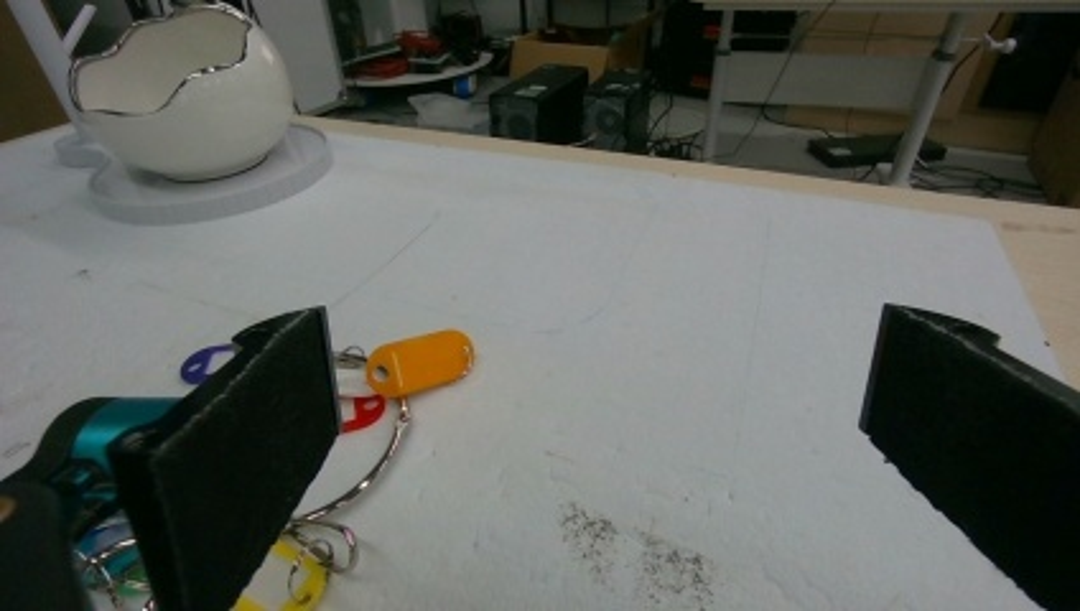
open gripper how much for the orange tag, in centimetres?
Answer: 2.1 cm
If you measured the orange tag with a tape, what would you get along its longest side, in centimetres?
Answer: 4.5 cm
